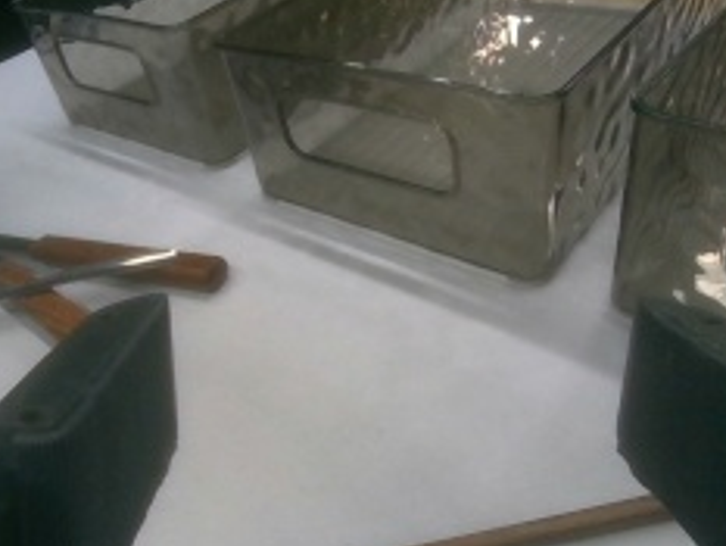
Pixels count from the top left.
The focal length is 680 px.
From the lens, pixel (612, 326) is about twenty-four centimetres away.
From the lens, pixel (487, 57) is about forty-one centimetres away.
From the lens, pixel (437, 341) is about twenty-four centimetres away.
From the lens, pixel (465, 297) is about twenty-six centimetres away.
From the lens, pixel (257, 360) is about twenty-five centimetres away.
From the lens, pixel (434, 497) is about nineteen centimetres away.
